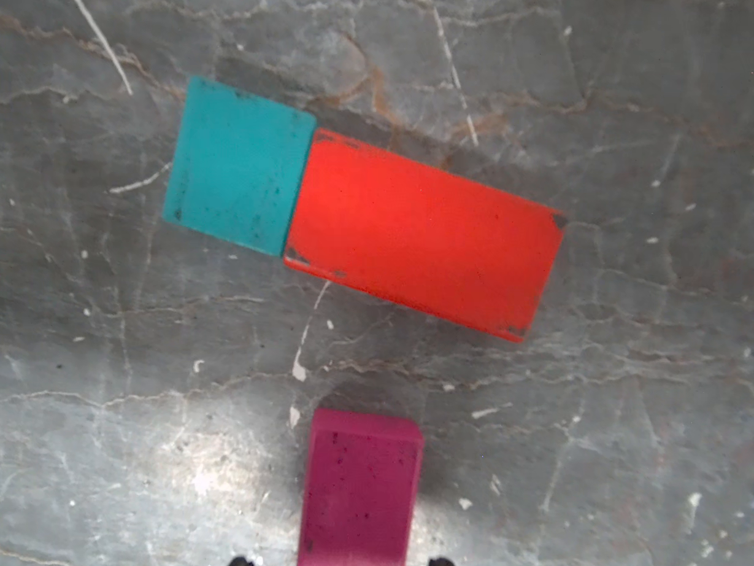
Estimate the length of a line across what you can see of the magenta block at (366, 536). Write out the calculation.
Real size ≈ 2.7 cm
Edge pixels: (300, 528), (408, 542)
Apparent size = √((408 − 300)² + (542 − 528)²) = 109 px
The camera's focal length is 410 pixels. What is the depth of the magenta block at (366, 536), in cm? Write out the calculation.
Depth = focal length × real size ÷ apparent size = 410 × 2.7 ÷ 109 = 10.2 cm
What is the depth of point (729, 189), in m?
0.103
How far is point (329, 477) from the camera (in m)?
0.102
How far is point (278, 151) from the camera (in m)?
0.091
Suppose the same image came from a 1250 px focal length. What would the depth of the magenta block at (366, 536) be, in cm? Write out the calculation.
Depth = focal length × real size ÷ apparent size = 1250 × 2.7 ÷ 109 = 31.0 cm
